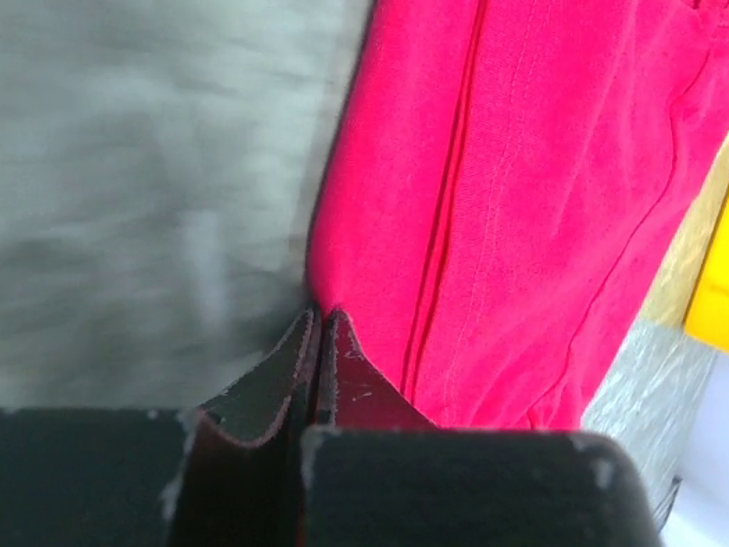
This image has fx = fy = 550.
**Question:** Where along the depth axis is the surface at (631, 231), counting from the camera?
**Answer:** roughly 26.6 cm

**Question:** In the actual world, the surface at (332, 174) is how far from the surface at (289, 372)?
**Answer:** roughly 6.0 cm

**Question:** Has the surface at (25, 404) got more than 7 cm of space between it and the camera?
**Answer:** yes

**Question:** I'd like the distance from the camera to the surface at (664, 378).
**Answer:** roughly 49.3 cm

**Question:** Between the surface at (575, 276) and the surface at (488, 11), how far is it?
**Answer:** roughly 12.8 cm

